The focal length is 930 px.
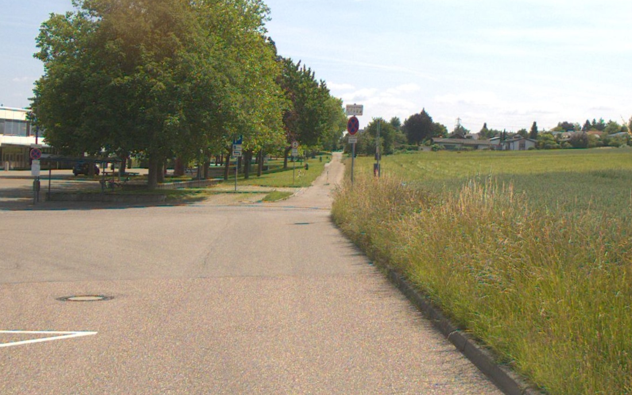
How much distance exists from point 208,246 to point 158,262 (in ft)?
11.7

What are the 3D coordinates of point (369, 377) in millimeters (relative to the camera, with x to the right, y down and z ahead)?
(432, 1372, 7449)

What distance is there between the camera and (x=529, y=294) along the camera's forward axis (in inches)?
302

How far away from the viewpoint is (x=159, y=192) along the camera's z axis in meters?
54.1

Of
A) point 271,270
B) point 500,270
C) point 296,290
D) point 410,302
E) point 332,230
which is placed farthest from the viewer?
point 332,230

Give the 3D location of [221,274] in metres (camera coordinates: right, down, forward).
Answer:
(-1.56, 1.21, 15.38)

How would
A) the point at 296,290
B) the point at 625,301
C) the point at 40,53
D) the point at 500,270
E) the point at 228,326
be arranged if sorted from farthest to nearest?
the point at 40,53 > the point at 296,290 > the point at 228,326 > the point at 500,270 > the point at 625,301

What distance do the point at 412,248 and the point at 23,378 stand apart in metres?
6.74

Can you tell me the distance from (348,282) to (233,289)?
1.86 m

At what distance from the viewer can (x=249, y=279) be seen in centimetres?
1440

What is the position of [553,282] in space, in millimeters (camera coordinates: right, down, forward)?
(1849, 630, 7292)

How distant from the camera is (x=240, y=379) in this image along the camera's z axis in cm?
723

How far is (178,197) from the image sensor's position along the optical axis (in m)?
53.4

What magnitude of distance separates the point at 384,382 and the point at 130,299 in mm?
5720

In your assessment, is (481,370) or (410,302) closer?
(481,370)

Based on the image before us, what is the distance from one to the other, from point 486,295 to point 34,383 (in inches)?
163

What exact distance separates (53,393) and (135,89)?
145 feet

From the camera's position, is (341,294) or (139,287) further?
(139,287)

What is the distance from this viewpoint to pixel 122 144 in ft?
163

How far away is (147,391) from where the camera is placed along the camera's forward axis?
674cm

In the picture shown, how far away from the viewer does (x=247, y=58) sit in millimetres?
63758

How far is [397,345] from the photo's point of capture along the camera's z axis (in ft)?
28.7

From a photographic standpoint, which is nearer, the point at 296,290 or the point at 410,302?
the point at 410,302
